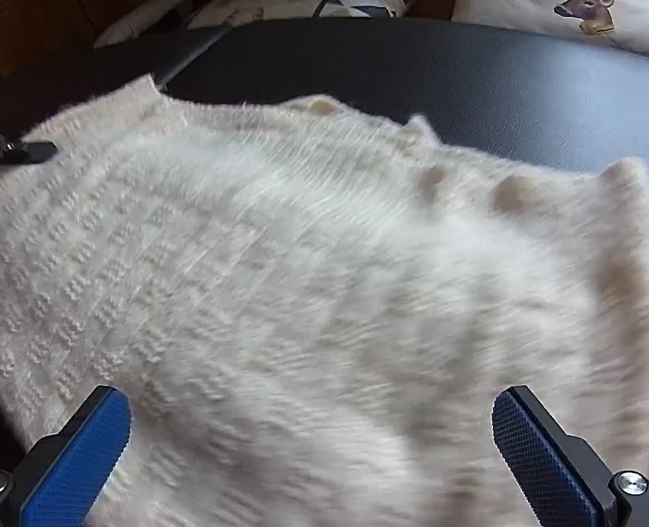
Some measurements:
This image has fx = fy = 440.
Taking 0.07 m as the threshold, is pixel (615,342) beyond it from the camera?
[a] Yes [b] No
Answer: a
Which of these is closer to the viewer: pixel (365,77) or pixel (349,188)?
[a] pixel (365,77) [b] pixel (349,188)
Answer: b
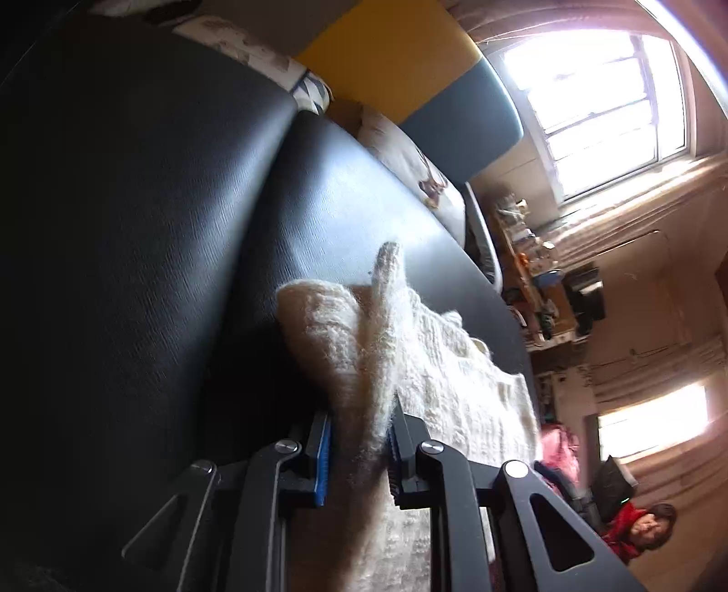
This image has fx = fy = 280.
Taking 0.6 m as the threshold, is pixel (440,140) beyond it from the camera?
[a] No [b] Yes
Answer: b
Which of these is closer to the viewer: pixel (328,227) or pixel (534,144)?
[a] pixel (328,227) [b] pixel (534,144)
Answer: a
